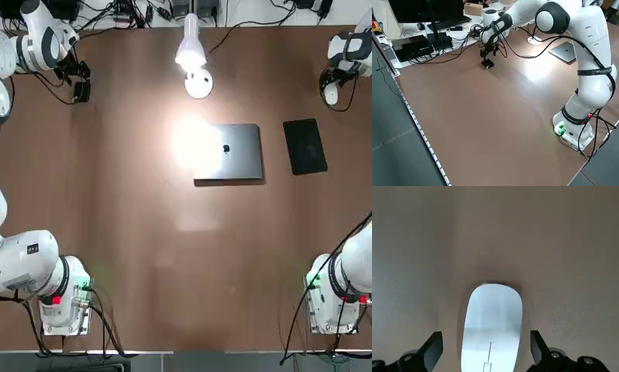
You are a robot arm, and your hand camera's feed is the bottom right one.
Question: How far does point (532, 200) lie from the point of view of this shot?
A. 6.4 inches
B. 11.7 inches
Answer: A

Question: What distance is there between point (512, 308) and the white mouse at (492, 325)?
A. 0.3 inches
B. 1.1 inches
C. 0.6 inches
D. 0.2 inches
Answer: B

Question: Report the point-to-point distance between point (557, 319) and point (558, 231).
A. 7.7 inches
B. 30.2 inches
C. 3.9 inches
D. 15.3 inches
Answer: C

